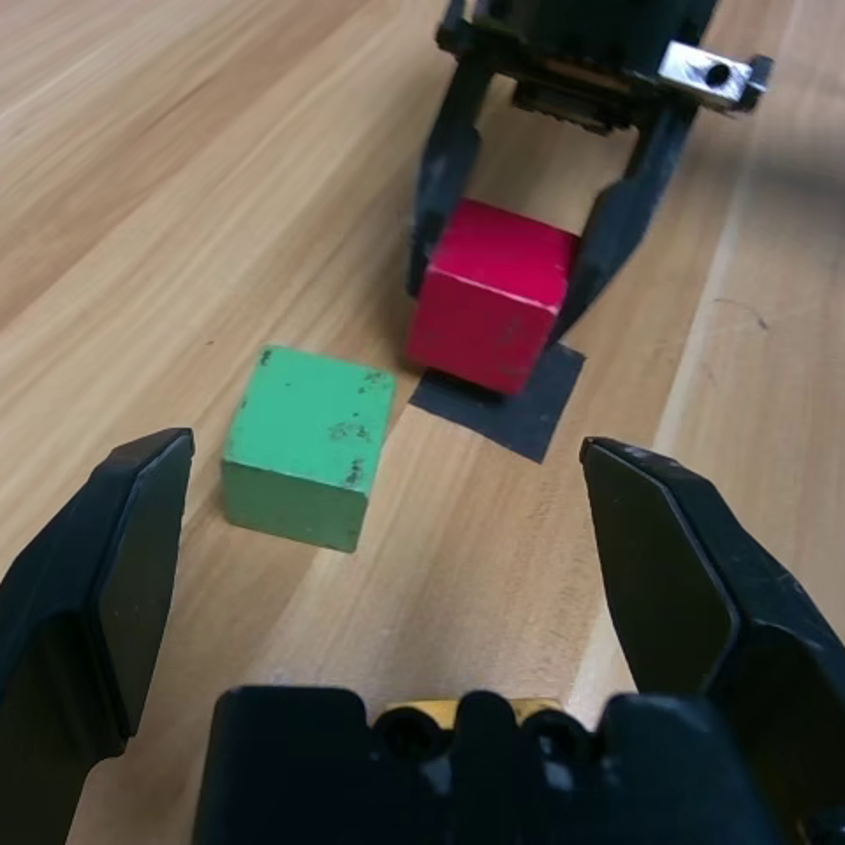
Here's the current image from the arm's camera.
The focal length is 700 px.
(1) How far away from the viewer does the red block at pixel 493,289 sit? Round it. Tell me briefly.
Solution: That's 0.20 m.
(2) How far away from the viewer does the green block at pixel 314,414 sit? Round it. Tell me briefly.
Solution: That's 0.18 m.
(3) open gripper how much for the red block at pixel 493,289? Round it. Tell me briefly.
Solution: It measures about 0.04 m.
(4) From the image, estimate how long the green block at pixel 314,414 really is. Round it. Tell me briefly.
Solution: Roughly 0.05 m.
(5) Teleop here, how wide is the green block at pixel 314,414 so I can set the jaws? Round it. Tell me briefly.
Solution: Probably around 0.04 m.
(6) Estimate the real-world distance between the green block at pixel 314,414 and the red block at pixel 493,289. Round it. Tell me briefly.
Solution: Approximately 0.06 m.
